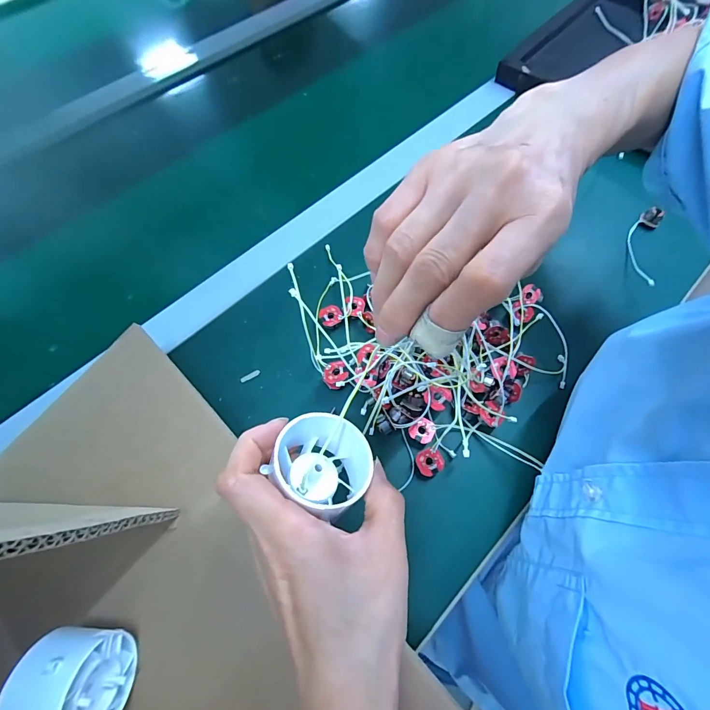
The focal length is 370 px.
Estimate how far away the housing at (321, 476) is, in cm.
20.0
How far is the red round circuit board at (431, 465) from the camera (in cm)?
28.4
